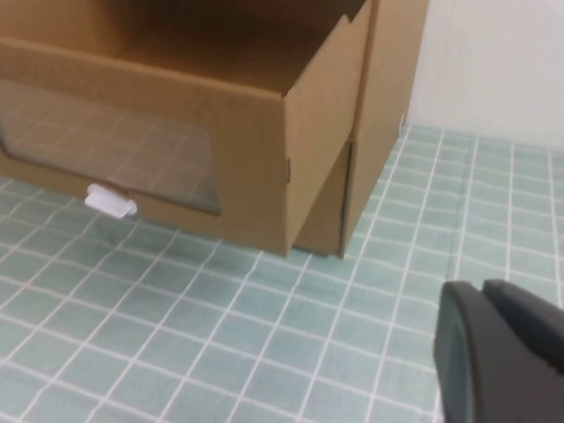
Does this frame include the pale wall? Reply YES or NO.
YES
What's the depth to the surface at (437,202)? Use cm. Digits only.
64.0
